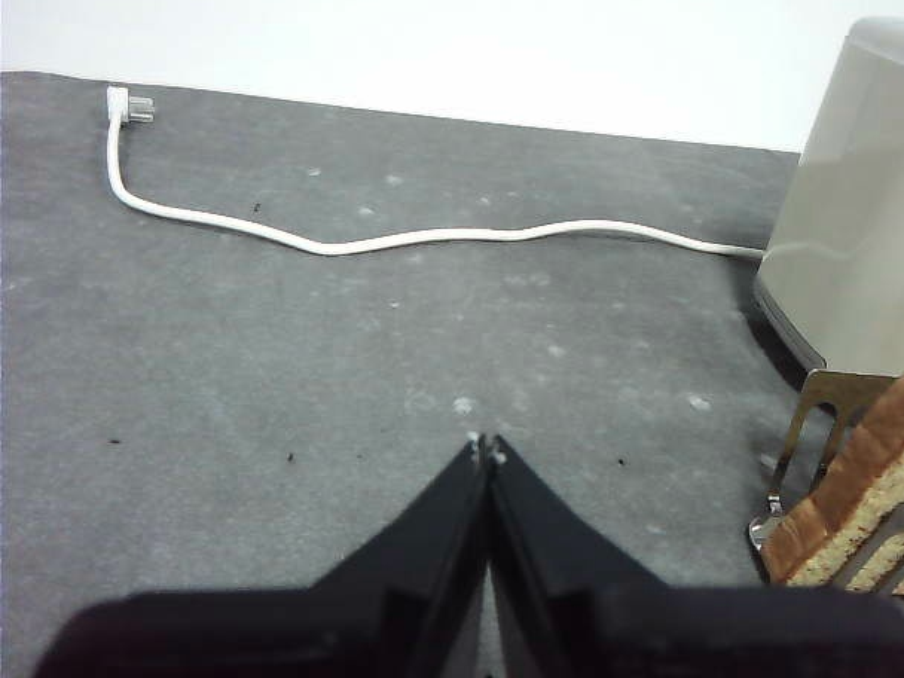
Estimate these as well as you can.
[request] Need to align with the toaster seen at [879, 216]: what's my horizontal and vertical correction, in centimetres? No need to be exact. Don't use digits.
[reply] Right by eighteen centimetres, up by one centimetre.
[request] Robot, is the bread seen at [891, 454] under 6.1 centimetres from your finger tips?
[reply] No.
[request] what is distance of the toaster seen at [879, 216] to the camera
Measure in centimetres. No need to be exact. Don't use digits.
[reply] Thirty-one centimetres.
